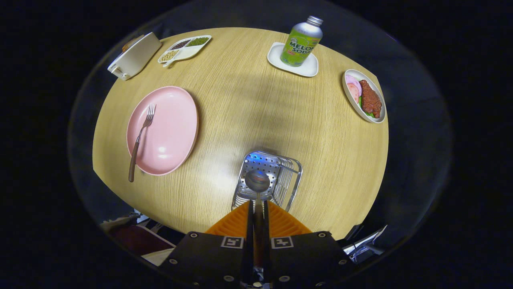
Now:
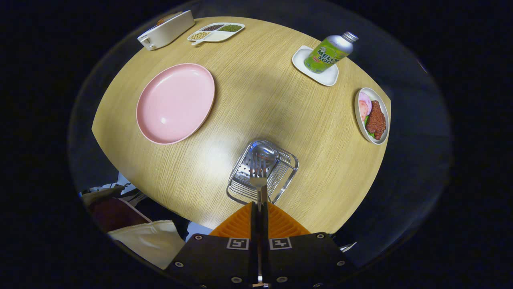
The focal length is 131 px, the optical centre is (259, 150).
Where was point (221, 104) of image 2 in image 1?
[208, 121]
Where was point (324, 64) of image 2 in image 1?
[301, 55]
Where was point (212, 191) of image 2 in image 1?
[222, 211]
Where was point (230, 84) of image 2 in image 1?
[211, 99]
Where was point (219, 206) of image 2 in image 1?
hidden
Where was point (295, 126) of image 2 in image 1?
[290, 126]
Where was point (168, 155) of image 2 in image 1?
[170, 183]
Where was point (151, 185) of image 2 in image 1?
[163, 214]
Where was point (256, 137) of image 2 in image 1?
[252, 147]
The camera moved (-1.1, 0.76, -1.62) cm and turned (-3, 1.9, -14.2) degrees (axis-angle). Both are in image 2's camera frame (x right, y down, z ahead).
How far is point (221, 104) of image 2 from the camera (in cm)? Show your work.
Same point in image 1: (208, 121)
Lens distortion: too large to triangulate
Depth by eye ~ 24.1 cm
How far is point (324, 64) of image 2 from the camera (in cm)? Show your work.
Same point in image 1: (301, 55)
Lens distortion: too large to triangulate
Depth by eye ~ 20.3 cm
